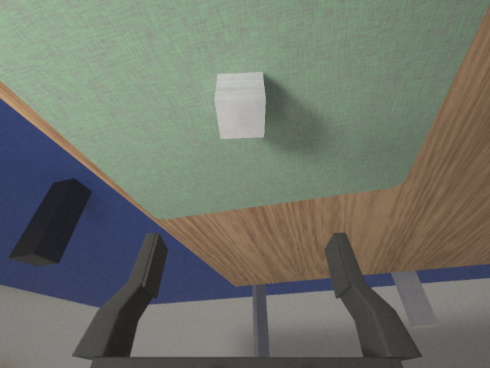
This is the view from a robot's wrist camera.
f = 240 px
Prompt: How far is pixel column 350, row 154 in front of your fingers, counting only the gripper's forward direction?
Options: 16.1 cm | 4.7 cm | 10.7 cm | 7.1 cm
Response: 16.1 cm

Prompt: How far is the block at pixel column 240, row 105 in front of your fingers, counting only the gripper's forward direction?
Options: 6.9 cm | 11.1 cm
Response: 11.1 cm

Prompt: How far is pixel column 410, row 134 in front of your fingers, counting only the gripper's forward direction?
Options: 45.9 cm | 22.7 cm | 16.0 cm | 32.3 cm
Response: 16.0 cm

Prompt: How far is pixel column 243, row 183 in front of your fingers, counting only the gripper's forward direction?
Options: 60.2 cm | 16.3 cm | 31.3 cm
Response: 16.3 cm

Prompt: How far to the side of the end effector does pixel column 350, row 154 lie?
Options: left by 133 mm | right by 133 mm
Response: right by 133 mm

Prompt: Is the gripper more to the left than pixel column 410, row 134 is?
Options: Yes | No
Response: Yes

